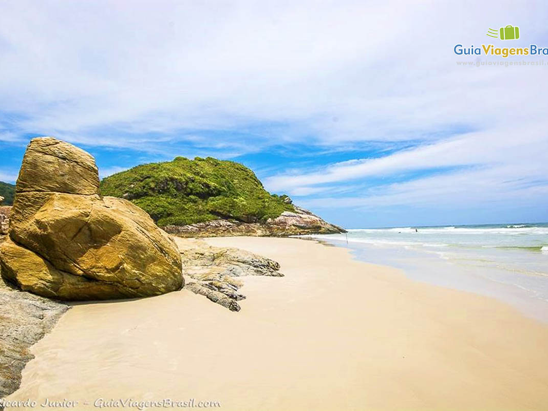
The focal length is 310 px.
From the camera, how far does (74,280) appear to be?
6586 millimetres

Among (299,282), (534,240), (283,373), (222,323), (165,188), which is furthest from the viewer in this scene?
(165,188)

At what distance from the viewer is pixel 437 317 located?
7.19m

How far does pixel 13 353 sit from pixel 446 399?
18.0ft

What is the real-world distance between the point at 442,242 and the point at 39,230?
3516cm

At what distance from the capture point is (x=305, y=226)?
4905cm

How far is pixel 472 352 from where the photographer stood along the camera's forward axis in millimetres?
5253

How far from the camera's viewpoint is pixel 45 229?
6.40 metres

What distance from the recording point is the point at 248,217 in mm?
45968

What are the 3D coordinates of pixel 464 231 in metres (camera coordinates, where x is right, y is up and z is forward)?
(39.43, -5.51, 63.06)

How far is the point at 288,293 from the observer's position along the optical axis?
29.2 ft

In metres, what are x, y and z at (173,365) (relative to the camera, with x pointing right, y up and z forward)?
(-1.30, -2.09, 4.13)

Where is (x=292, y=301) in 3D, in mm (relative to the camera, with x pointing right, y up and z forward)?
(482, -2493, 8056)

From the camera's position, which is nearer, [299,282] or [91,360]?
[91,360]

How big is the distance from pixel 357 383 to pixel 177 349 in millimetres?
2551

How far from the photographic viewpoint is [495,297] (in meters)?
8.96

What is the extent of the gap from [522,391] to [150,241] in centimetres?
735

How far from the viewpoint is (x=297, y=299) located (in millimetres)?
8269

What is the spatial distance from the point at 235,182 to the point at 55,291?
51.7 m

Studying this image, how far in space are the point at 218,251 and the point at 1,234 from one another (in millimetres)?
6763

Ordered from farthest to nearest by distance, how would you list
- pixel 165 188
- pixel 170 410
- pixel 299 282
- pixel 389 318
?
pixel 165 188 > pixel 299 282 > pixel 389 318 > pixel 170 410

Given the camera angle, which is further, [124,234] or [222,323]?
[124,234]

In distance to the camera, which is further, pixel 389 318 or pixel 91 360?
pixel 389 318
